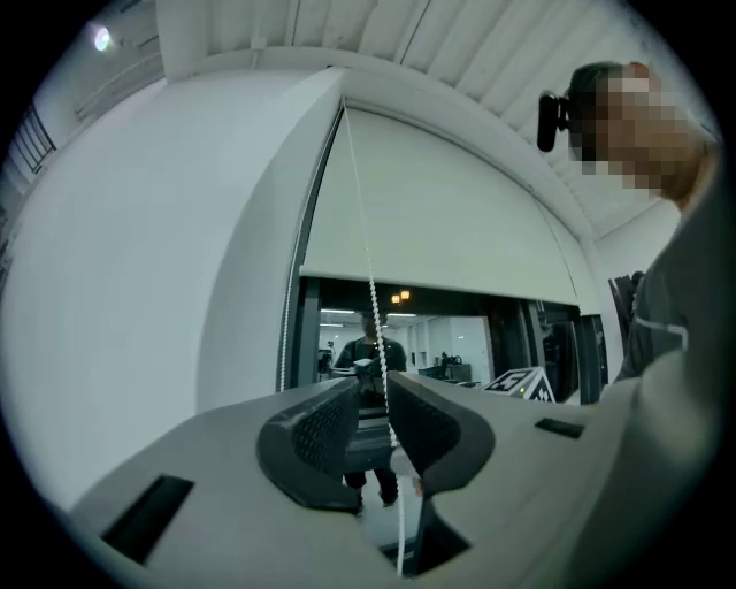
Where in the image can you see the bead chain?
[376,313]

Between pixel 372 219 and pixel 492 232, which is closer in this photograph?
pixel 372 219

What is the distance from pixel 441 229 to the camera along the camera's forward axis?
0.473 meters

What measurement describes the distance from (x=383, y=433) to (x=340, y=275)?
0.384 m

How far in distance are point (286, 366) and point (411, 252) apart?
1.209 ft

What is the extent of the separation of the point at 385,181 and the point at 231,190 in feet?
1.576

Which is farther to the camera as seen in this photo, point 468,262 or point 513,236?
point 513,236

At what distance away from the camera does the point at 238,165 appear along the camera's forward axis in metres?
0.131

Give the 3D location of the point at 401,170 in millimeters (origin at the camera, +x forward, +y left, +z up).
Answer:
(535, -116, 432)

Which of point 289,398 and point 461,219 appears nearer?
point 289,398

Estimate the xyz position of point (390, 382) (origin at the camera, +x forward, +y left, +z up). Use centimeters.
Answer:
(9.8, -1.3, -5.5)

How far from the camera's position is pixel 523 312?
592 mm

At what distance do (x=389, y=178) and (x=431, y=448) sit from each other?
617 millimetres

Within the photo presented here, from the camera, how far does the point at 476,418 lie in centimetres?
4.9

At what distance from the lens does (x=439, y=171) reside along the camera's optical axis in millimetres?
617

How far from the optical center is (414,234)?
0.435 meters

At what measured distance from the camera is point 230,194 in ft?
0.387

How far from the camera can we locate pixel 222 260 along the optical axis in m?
0.103
